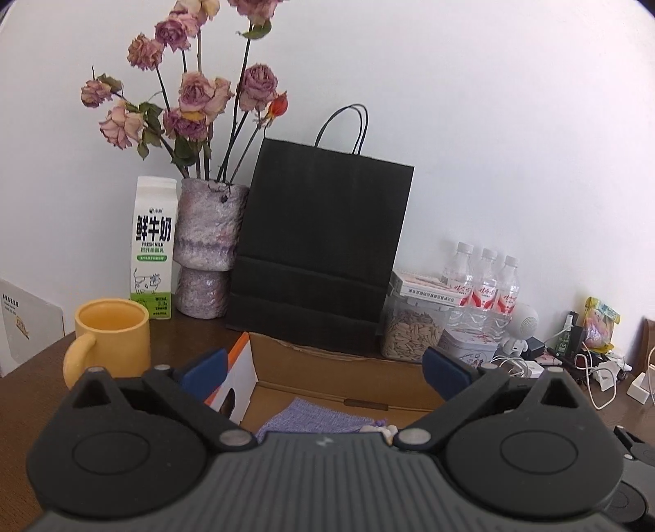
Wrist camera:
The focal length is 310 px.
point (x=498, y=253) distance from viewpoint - 586 mm.
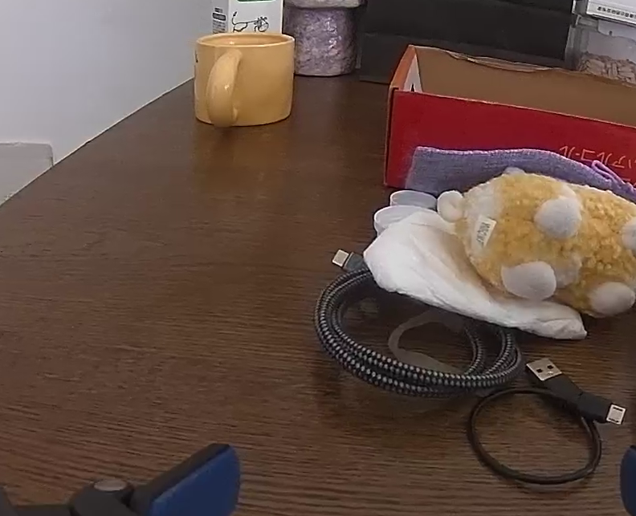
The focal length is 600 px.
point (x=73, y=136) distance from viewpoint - 980 mm.
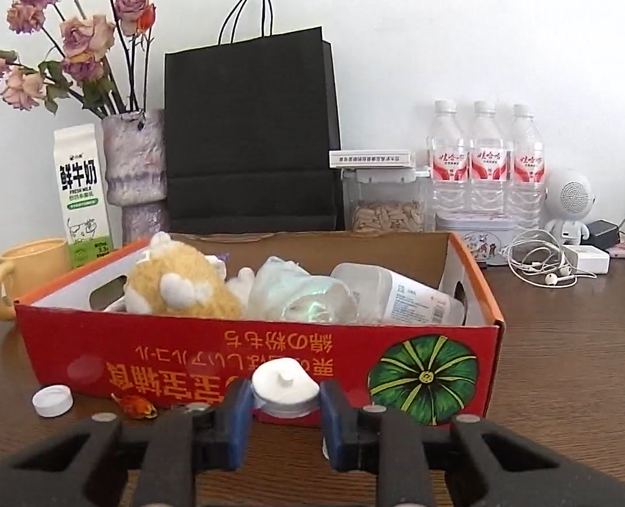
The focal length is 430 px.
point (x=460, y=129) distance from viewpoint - 605 mm.
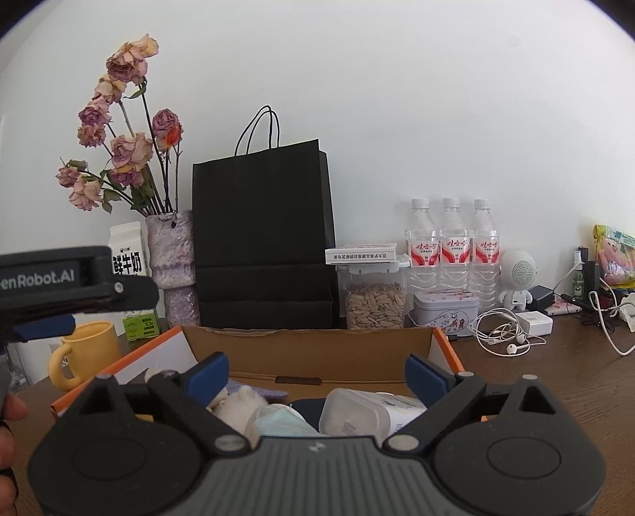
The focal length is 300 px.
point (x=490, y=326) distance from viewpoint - 433 mm.
